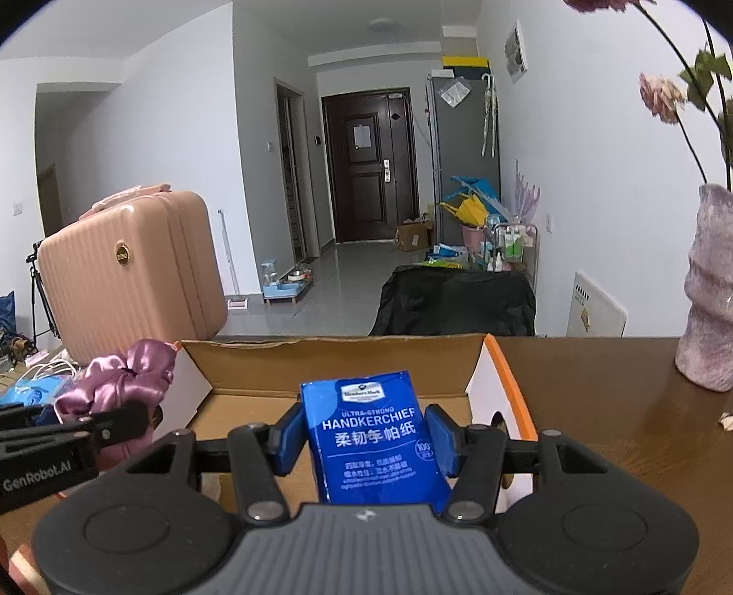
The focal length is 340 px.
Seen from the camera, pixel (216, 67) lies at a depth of 1.87 m.
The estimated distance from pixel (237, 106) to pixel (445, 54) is 2.15 m.
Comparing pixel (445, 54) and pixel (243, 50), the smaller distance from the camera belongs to pixel (243, 50).
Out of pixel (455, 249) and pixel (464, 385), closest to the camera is pixel (464, 385).
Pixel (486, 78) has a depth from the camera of 2.04 m.
